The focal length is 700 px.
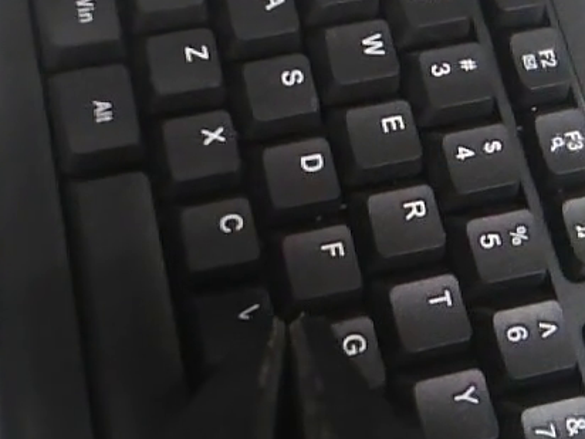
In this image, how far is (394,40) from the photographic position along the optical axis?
15.5cm

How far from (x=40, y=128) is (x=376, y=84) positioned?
7.2 cm

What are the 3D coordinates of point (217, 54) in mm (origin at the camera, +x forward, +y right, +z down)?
(151, -16, -36)

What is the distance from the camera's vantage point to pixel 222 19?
152 mm

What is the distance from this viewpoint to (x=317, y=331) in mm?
108

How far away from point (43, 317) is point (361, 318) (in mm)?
63

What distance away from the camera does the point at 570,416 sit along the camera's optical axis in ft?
0.454

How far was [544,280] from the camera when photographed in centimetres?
14.7

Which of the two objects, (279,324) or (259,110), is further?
(259,110)

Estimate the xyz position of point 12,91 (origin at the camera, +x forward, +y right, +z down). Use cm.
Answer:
(14.7, -5.9, -2.7)

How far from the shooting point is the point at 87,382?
5.35 inches

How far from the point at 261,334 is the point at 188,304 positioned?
0.034m

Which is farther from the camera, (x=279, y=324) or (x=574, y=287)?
(x=574, y=287)

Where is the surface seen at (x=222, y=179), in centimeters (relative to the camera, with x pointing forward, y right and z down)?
(14.3, -1.4, -0.8)

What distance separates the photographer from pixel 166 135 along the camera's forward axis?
144 mm

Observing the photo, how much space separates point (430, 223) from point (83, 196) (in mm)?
71

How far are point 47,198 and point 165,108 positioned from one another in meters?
0.030

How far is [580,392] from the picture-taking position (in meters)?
0.141

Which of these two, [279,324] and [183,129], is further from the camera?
[183,129]

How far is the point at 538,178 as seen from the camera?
0.151m
